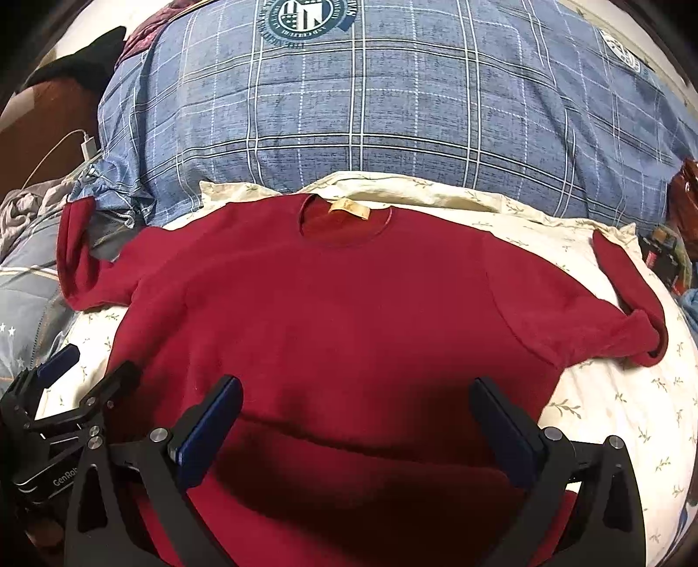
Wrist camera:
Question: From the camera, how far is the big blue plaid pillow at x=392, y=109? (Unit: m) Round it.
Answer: About 0.29m.

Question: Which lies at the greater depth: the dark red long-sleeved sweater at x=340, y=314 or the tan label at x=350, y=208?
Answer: The tan label.

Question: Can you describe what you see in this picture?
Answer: A garment is spread out on a pale leaf-patterned cloth in front of a large plaid bundle, with black gripper parts reaching in from the bottom.

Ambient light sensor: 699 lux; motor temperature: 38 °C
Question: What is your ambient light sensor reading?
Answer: 699 lux

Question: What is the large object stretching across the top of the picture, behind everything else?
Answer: Something covered in blue plaid fabric

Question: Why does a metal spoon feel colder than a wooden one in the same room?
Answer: Metal conducts heat away from your hand faster than wood does.

